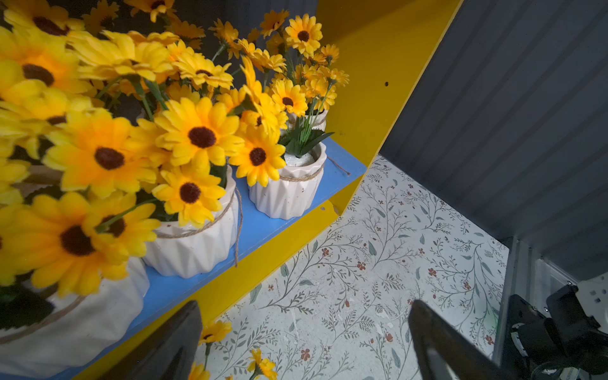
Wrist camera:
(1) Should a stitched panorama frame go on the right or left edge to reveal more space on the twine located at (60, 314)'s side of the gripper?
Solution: left
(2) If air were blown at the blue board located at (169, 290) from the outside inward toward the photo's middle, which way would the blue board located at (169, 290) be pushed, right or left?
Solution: right
